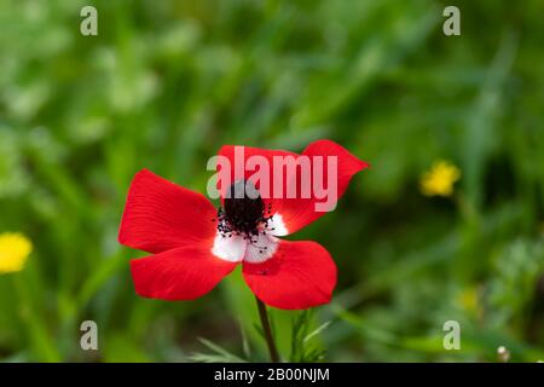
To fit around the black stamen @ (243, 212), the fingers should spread 1.3 centimetres.
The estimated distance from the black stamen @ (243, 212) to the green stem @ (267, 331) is 2.9 centimetres.
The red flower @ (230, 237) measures 4.6 centimetres across.
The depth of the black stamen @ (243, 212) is 30.4 centimetres.
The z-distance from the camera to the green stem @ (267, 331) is 29.4 centimetres.
